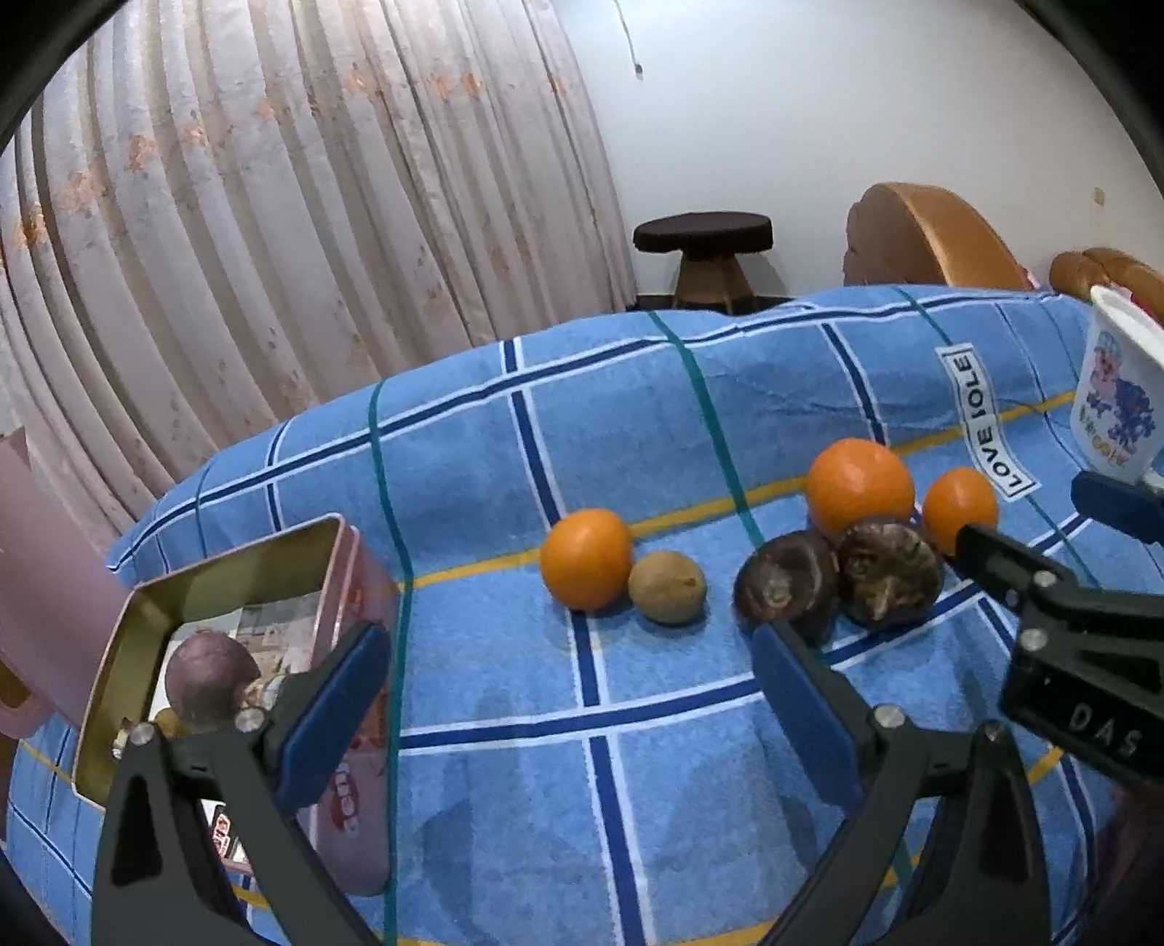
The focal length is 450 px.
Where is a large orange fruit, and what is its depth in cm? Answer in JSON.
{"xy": [588, 553], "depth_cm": 15.4}
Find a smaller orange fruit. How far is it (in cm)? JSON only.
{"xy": [947, 514], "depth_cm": 12.5}
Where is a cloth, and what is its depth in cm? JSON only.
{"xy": [600, 780], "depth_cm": 11.6}
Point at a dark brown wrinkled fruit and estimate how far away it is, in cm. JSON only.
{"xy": [786, 579], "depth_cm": 12.9}
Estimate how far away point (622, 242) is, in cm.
201.5
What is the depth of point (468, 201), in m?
1.175
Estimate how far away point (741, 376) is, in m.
0.177
